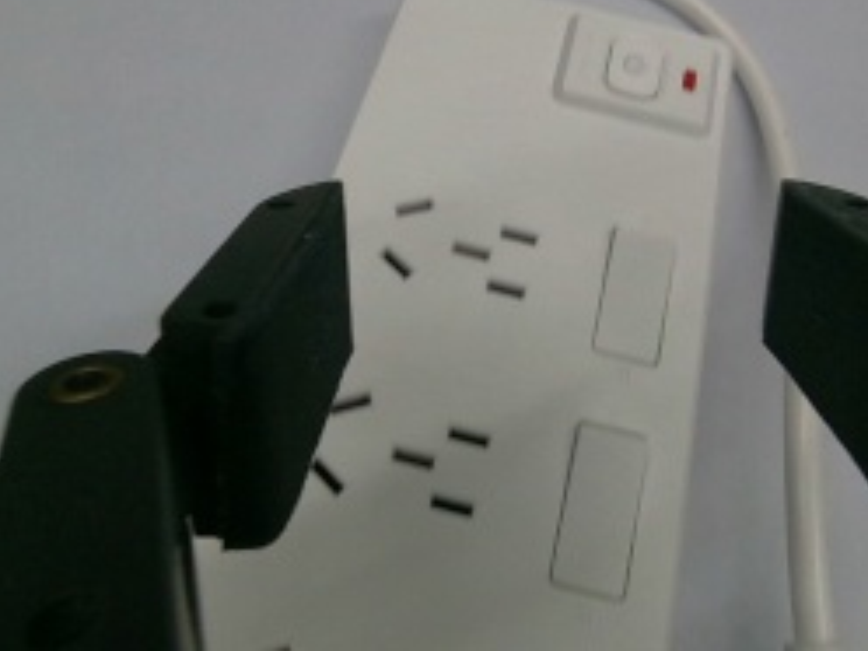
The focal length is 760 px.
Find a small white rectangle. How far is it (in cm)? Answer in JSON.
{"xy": [607, 470], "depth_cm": 14.2}
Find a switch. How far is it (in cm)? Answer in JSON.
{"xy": [638, 61], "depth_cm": 18.5}
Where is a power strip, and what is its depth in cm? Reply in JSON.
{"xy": [481, 537], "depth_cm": 13.5}
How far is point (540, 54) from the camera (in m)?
0.187
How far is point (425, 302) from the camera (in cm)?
15.5
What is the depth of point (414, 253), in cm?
15.9
